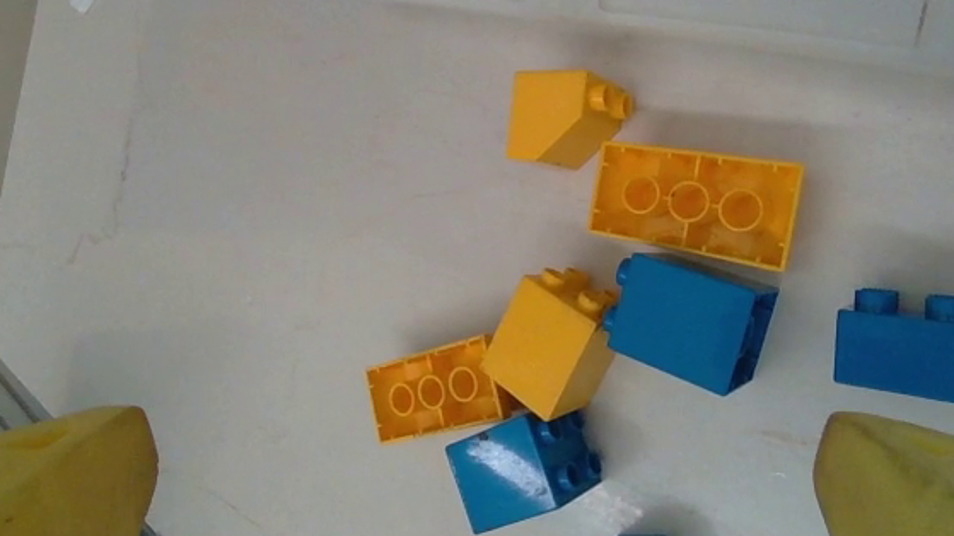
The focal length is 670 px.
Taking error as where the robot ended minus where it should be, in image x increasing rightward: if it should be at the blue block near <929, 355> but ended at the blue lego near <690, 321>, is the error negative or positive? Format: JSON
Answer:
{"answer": "negative"}
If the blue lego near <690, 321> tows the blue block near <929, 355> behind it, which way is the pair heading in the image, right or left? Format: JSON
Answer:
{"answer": "left"}
